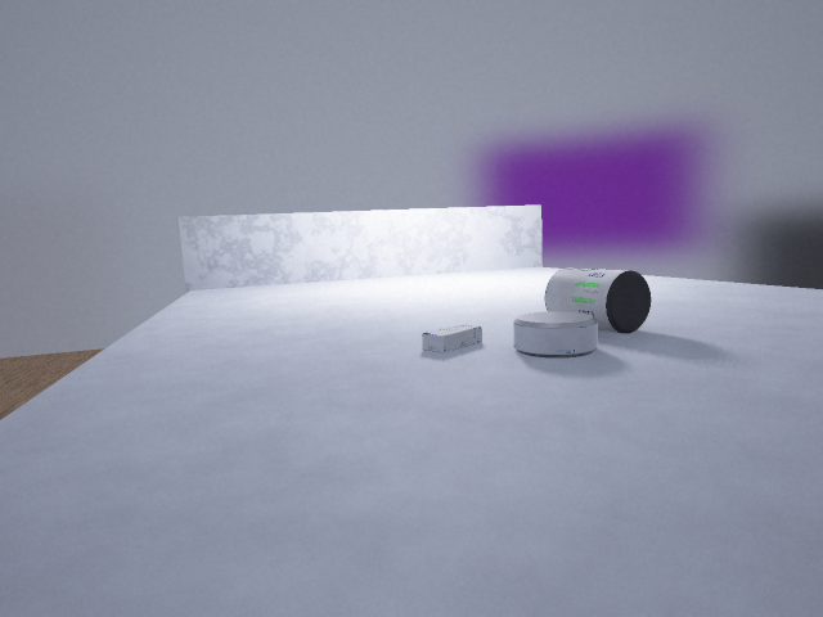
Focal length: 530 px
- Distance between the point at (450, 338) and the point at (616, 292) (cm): 19.9 cm
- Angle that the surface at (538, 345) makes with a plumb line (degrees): 0 deg
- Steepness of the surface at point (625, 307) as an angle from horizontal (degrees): 90 deg
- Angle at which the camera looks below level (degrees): 8 deg
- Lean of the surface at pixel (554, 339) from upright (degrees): 0 deg
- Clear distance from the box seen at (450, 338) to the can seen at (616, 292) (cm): 12.3 cm
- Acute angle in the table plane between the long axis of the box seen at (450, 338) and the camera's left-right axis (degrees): 46 deg
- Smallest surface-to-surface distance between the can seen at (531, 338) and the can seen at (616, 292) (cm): 4.6 cm
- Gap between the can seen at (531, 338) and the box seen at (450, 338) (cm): 4.7 cm
